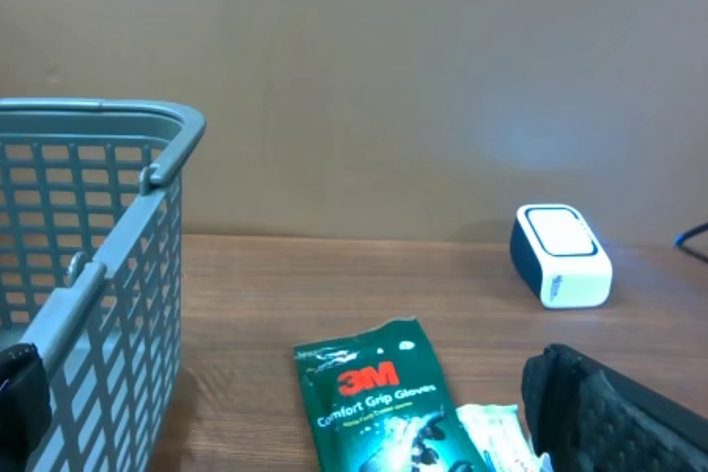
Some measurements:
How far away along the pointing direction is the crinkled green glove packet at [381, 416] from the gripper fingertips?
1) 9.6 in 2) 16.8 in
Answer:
1
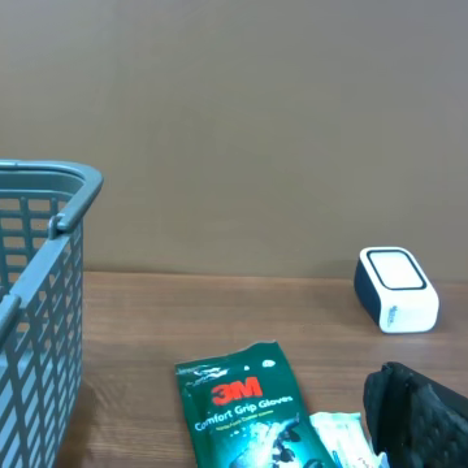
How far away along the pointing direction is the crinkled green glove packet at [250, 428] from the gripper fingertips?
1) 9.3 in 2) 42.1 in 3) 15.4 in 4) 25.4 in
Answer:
1
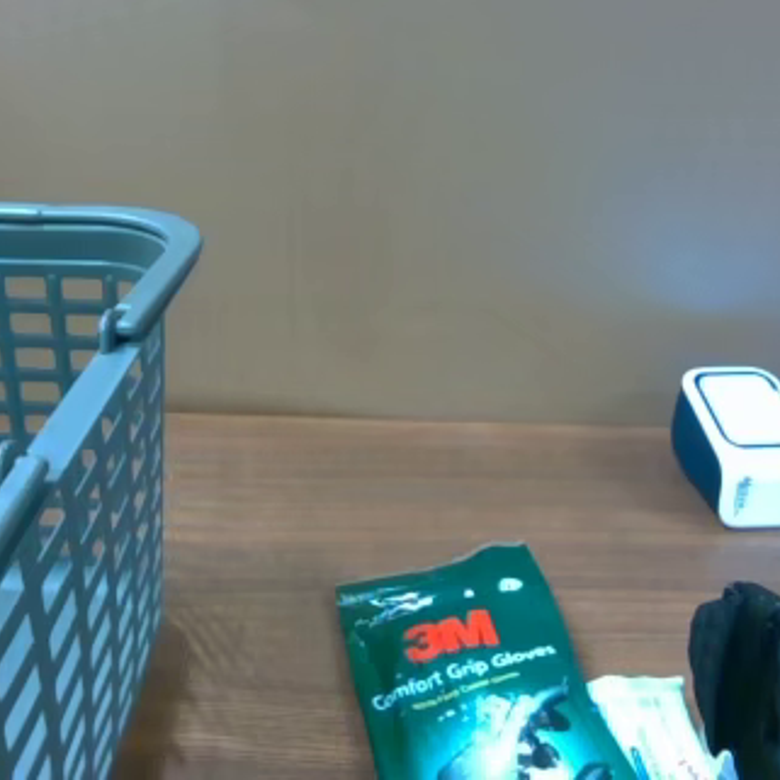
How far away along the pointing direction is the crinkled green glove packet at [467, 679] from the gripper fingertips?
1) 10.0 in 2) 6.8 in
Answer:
1
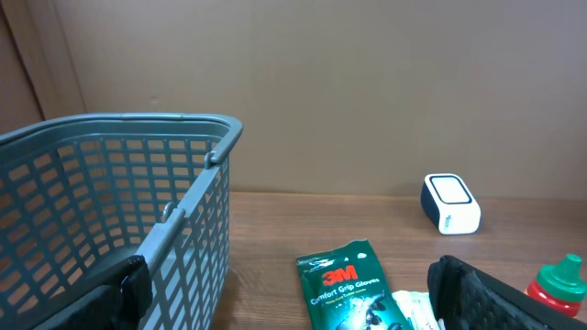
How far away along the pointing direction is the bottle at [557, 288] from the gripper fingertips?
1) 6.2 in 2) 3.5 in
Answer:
1
